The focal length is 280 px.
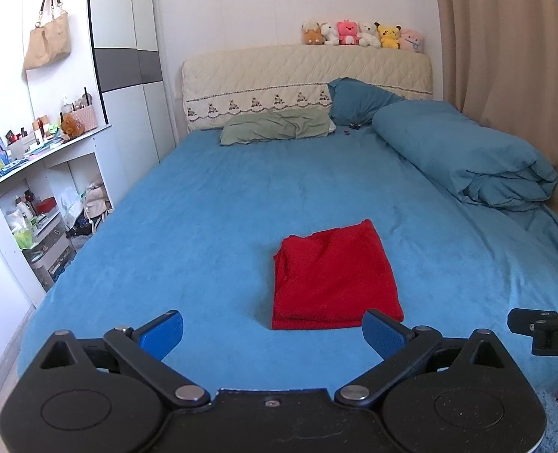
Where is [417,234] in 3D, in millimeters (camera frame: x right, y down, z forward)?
(343, 16, 627)

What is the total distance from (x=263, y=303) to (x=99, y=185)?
41.98 inches

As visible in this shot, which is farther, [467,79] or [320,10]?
[320,10]

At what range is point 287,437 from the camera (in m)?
0.044

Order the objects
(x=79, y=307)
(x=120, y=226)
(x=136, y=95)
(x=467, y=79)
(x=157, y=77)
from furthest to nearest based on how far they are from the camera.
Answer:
(x=157, y=77) → (x=136, y=95) → (x=467, y=79) → (x=120, y=226) → (x=79, y=307)

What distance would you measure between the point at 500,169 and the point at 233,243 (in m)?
0.863

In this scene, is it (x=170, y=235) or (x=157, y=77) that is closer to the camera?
(x=170, y=235)

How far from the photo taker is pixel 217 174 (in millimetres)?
1085

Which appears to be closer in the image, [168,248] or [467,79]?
[168,248]

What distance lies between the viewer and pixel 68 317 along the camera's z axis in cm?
43.9

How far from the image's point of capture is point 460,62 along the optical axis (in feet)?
3.550

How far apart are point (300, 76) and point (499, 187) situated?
4.697ft

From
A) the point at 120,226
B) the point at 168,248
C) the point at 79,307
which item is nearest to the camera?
the point at 79,307

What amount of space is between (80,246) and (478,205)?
66.59 inches

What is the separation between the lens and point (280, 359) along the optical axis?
14.98 inches

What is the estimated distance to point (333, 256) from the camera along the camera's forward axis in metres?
0.568

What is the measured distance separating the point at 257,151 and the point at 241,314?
0.993 m

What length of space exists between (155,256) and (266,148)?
88.6 centimetres

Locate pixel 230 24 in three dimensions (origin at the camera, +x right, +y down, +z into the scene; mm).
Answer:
(-330, -1449, 1567)

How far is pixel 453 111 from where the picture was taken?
111.9 cm

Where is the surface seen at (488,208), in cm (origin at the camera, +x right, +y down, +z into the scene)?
(65.3, -6.8, 68.4)

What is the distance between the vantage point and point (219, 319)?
0.458 meters

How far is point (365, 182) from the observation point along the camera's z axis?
0.911 metres
